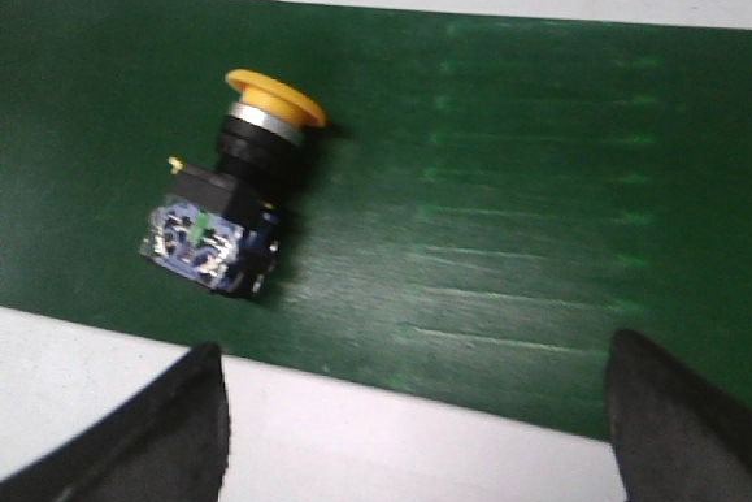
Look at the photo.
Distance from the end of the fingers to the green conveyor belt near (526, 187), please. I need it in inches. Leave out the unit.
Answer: 5.1
